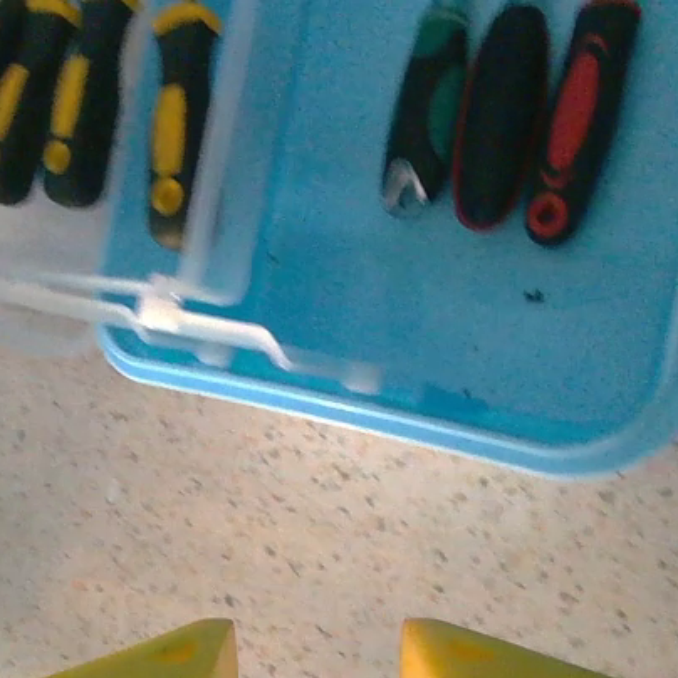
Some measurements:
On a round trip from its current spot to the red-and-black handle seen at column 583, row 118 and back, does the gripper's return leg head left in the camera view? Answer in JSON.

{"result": "yes"}

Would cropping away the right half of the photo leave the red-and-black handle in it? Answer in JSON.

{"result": "no"}

